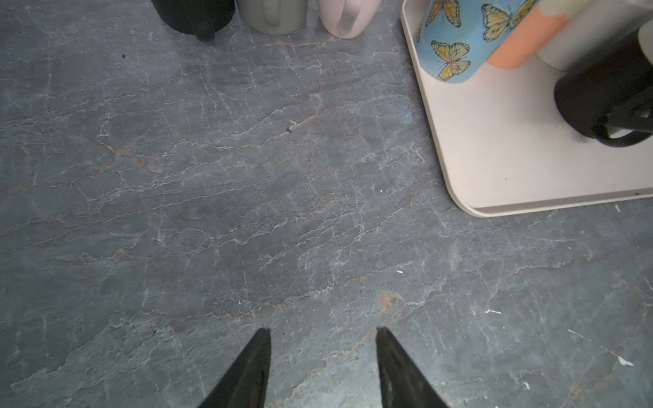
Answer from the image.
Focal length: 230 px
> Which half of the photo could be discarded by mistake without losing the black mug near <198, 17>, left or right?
right
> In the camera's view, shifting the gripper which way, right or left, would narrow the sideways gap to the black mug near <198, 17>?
left
